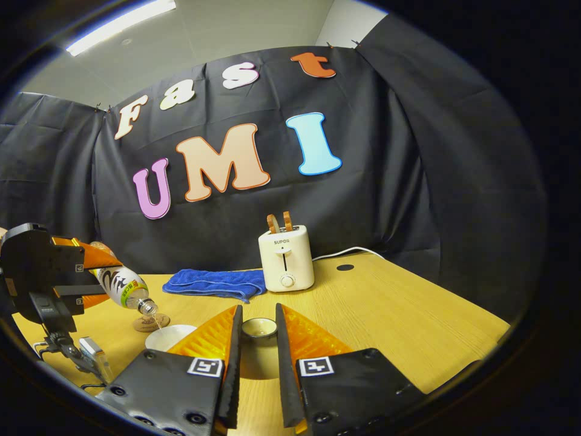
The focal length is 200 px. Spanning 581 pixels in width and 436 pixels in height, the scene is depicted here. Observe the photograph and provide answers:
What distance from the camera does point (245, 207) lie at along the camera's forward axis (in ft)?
2.56

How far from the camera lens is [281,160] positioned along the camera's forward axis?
0.77 metres

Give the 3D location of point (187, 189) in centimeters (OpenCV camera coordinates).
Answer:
(-46.2, -15.0, 77.8)

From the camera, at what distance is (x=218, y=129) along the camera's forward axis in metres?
0.78

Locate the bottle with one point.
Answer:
[124,287]

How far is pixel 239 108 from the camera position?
781 mm

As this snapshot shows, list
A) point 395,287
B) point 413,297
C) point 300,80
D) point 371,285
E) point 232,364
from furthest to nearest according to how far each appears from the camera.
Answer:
point 300,80
point 371,285
point 395,287
point 413,297
point 232,364

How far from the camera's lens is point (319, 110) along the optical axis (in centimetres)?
74.8

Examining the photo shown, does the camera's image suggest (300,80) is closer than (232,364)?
No

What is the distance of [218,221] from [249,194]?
0.19 m

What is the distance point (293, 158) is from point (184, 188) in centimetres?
51.4

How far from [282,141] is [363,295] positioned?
716mm

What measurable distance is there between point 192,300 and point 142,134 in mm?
1086

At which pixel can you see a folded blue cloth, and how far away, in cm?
(217,283), 49.7 cm

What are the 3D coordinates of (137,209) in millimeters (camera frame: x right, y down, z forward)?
(-806, -58, 789)

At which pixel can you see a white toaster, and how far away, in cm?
[286,257], 45.6 cm

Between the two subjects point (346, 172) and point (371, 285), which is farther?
point (346, 172)

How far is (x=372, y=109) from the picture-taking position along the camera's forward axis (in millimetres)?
664

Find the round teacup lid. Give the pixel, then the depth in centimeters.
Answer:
[259,327], 11.0 centimeters

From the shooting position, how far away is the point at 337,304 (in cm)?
36.6

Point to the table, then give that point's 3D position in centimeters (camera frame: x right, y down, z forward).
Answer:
(387,315), at (18.6, 19.5, 28.0)

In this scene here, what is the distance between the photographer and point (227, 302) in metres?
0.43
